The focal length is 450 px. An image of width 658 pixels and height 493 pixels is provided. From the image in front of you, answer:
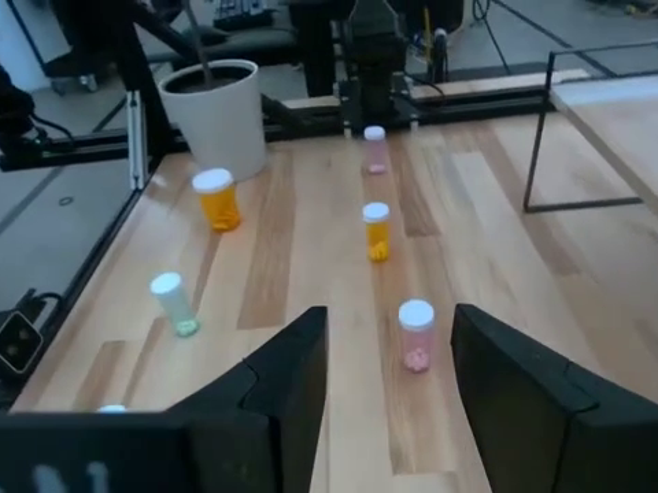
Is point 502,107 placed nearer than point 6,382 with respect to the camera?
No

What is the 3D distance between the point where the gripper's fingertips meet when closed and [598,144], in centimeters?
31.6

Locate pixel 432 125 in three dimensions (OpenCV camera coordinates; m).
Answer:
(0.171, -0.199, 0.723)

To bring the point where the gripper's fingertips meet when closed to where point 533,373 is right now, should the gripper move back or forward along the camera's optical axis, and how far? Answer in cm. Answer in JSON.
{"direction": "back", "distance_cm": 4.0}

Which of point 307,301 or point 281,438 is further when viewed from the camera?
point 307,301

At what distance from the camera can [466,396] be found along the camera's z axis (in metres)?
0.09

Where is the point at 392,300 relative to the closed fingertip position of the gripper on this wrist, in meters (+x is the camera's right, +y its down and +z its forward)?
(0.046, 0.033, 0.320)

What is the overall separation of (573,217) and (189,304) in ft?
1.39

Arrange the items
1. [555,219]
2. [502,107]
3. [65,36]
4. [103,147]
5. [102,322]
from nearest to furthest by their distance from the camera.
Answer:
[102,322], [555,219], [502,107], [103,147], [65,36]

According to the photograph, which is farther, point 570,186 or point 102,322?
point 570,186

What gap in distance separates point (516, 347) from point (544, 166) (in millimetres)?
578

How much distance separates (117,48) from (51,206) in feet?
0.84

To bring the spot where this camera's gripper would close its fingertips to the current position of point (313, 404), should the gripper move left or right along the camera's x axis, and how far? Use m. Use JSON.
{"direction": "left", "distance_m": 0.019}

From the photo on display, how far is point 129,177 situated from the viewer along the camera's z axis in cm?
71.9

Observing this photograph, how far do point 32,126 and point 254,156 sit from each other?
41.0 centimetres

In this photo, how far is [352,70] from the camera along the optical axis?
68.0 cm

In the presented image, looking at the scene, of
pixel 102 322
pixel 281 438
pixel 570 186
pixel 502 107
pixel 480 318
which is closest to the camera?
pixel 281 438

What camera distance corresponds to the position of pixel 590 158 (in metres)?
0.59

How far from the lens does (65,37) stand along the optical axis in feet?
12.20

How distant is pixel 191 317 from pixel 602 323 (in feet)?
1.22

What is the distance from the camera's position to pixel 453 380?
0.35m

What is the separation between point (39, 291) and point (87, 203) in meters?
0.19

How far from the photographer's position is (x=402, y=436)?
32.1 centimetres

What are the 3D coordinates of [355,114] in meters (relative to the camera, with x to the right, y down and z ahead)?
(0.044, -0.212, 0.713)

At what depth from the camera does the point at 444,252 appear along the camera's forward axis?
47.3 cm

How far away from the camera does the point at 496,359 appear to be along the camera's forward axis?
77 mm

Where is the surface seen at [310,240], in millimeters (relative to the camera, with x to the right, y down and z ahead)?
(-21, -7, 521)
